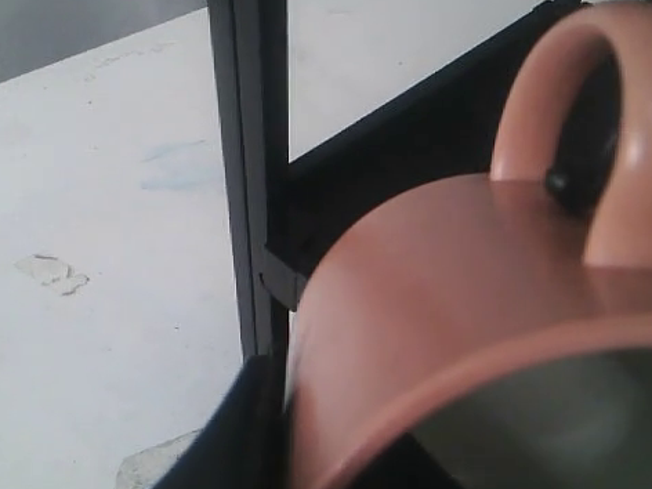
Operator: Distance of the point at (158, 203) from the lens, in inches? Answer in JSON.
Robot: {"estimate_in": 20.0}
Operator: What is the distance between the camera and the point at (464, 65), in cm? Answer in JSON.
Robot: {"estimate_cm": 32.3}
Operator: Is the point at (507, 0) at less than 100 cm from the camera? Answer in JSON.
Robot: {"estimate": true}
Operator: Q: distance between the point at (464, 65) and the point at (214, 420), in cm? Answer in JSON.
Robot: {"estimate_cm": 26.7}
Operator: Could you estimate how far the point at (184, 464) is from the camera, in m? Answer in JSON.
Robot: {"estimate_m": 0.082}
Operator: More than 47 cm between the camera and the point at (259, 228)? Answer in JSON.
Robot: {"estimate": false}
